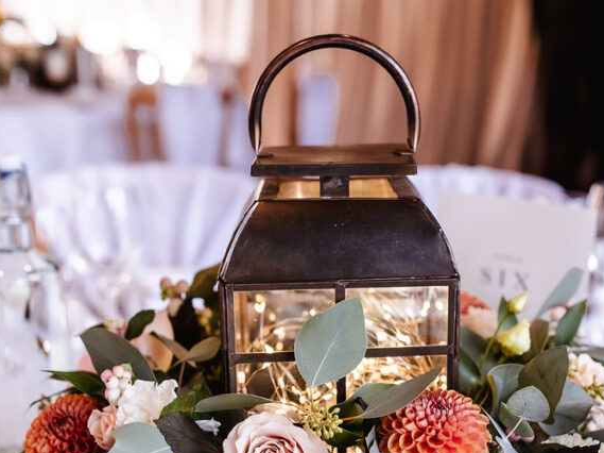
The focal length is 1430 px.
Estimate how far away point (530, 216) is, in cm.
117.4
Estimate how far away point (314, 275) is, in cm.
88.0
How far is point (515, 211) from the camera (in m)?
1.188
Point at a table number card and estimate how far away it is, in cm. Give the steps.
Location: (514, 242)
Endpoints: (444, 232), (589, 253)
Size in the image = √((589 − 444)² + (253 − 232)²) = 147 px
True size ≈ 12.2 cm
Depth = focal length × true size ÷ size in the image = 1430 × 12.2 ÷ 147 = 118.7 cm
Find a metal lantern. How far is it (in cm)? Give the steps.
Location: (335, 254)
Endpoints: (339, 35), (339, 398)
Size in the image = 398 − 35 = 363 px
True size ≈ 22.7 cm
Depth = focal length × true size ÷ size in the image = 1430 × 22.7 ÷ 363 = 89.4 cm
